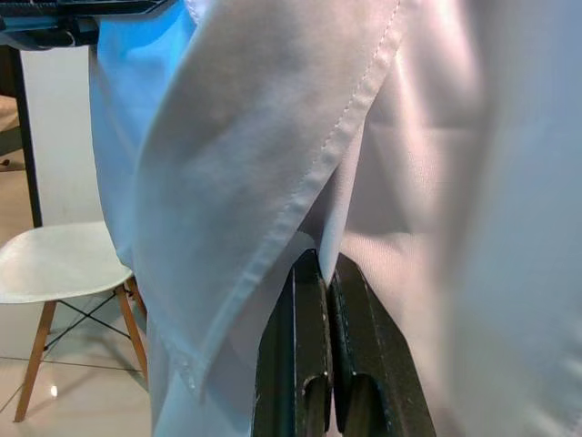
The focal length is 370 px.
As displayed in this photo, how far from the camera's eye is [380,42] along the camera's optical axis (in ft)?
0.247

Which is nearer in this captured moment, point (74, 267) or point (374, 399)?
point (374, 399)

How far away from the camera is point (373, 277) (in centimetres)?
9.4

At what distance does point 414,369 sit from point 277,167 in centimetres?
4.8

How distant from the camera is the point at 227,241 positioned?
0.289 ft

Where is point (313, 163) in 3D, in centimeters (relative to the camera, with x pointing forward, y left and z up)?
(7.9, -0.5, 1.0)

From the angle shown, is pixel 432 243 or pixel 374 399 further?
pixel 432 243

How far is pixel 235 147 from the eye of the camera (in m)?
0.083

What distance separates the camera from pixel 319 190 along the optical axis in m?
0.081

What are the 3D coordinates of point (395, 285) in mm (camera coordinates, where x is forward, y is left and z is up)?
(96, -27, -20)

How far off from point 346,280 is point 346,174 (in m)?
0.023

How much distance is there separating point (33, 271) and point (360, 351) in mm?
964

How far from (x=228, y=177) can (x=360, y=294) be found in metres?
0.039

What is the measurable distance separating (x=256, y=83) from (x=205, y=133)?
0.017 meters

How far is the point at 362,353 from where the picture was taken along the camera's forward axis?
0.066 m

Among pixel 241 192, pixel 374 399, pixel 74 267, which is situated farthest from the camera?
pixel 74 267

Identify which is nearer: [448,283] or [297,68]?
[297,68]

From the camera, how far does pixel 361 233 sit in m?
0.096

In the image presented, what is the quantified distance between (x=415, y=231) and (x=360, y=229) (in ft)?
0.051

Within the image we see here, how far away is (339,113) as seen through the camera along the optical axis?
3.02 inches

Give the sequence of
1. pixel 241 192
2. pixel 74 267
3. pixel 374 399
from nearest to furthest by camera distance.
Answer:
pixel 374 399 → pixel 241 192 → pixel 74 267

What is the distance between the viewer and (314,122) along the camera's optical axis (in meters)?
0.077

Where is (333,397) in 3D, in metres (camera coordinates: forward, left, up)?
(0.068, -0.008, -0.035)
